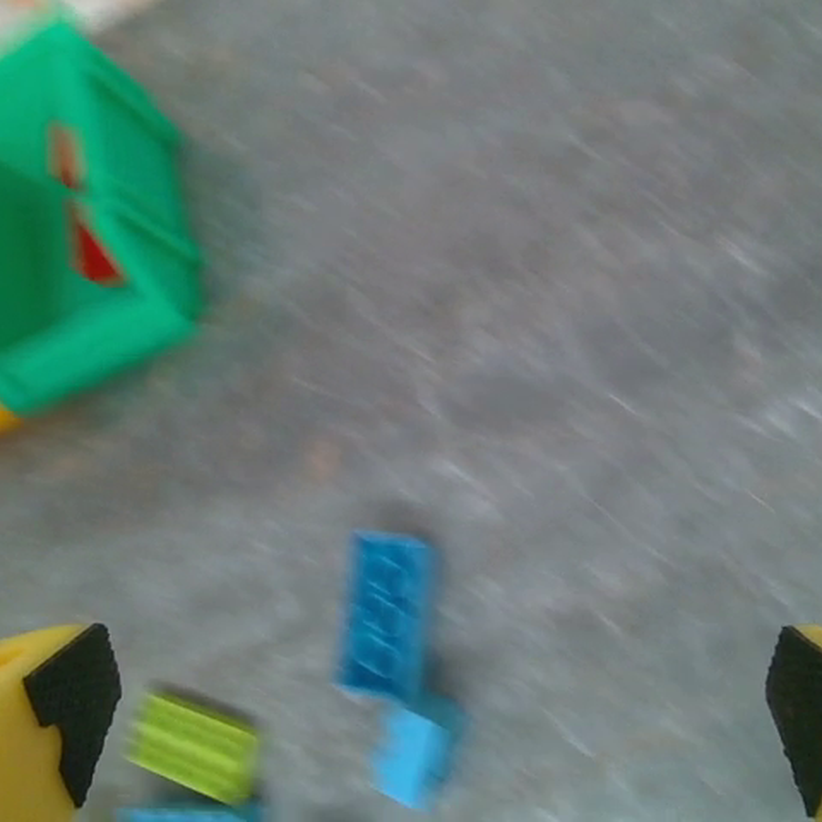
From the camera's view, would pushing the on-edge lime green brick at (197, 745) on its right side make it slide toward the small blue block at (384, 641)?
No
Suppose the on-edge lime green brick at (197, 745) slid a tiny bit left within the picture. Would its on-screen distance from the small blue block at (384, 641) grow?
Yes
